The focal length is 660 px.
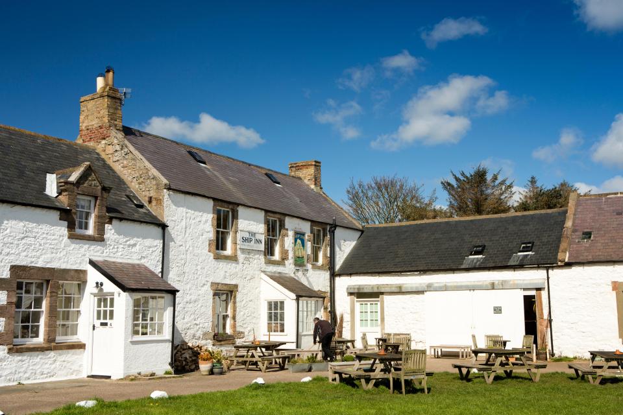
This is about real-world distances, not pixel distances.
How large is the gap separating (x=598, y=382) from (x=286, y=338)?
10221 millimetres

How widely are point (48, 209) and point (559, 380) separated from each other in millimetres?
12681

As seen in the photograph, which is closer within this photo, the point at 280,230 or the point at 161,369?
the point at 161,369

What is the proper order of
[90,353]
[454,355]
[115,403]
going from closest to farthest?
[115,403] < [90,353] < [454,355]

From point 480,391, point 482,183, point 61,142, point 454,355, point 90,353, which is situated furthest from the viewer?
point 482,183

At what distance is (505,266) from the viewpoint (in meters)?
22.8

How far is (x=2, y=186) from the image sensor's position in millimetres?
15359

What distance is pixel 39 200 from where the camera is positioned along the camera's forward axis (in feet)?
52.0

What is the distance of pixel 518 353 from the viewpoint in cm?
1528

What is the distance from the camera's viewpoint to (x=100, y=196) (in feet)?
55.9

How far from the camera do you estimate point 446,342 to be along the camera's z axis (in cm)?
2342

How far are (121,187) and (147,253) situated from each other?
232 centimetres

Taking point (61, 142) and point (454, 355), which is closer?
point (61, 142)

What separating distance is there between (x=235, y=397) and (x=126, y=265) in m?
6.81

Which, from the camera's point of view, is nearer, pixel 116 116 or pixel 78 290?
pixel 78 290

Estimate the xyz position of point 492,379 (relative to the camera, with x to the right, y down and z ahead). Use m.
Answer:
(3.98, 3.80, 14.46)

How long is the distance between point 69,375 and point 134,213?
15.2ft

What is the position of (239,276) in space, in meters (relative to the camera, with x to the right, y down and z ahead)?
(-2.35, 2.27, 21.50)

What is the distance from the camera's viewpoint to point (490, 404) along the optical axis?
11.3m

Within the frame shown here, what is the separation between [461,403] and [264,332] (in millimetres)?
11541

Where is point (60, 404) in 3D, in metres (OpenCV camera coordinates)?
(-4.33, 3.40, 11.30)

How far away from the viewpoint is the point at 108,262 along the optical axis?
1705 cm

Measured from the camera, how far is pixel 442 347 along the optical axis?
910 inches
